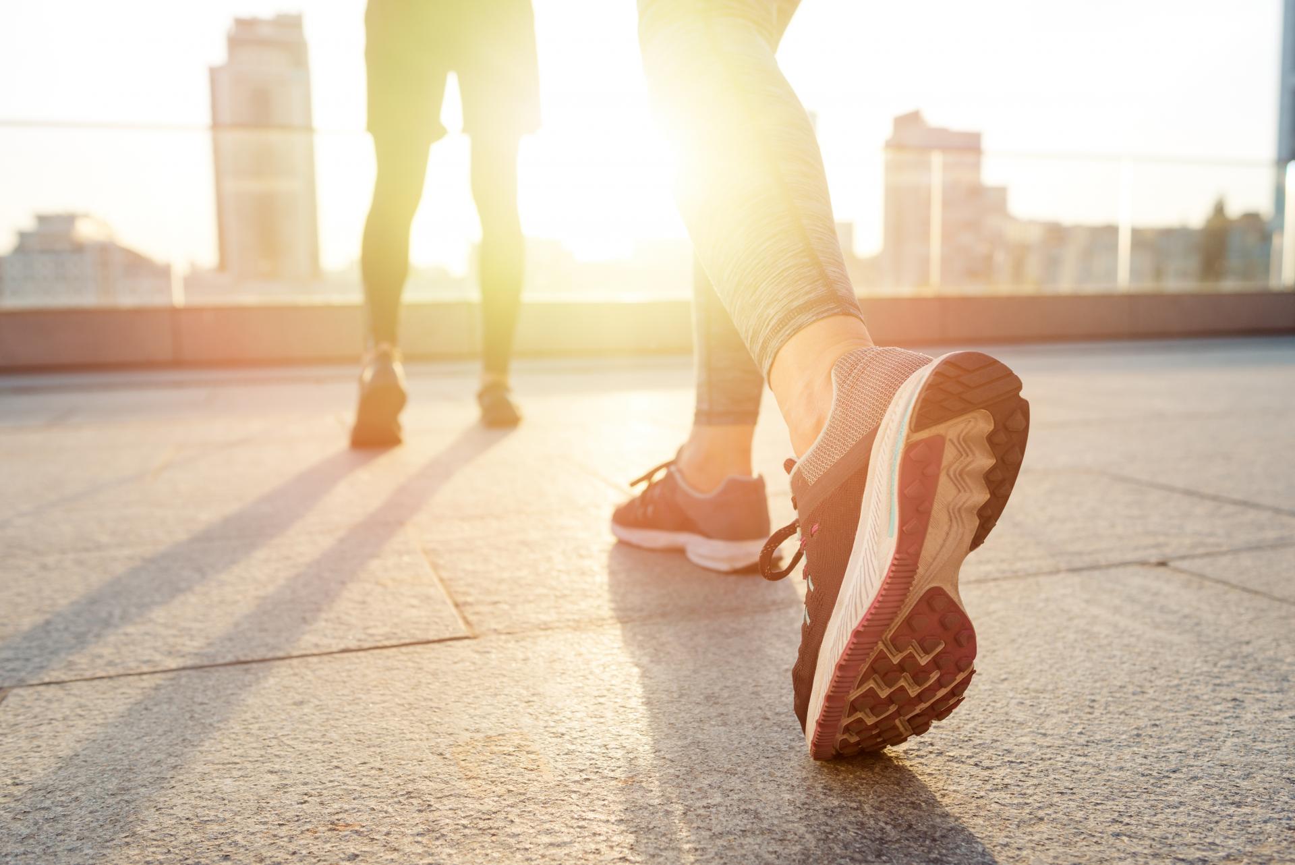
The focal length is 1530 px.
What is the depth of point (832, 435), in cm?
95.7
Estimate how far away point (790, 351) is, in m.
1.002
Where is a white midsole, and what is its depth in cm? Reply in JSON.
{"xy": [883, 529], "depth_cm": 90.2}
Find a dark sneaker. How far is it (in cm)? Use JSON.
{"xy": [898, 539], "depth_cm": 88.7}
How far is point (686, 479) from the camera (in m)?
1.404
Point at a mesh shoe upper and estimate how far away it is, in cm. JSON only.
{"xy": [837, 494], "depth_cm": 95.6}
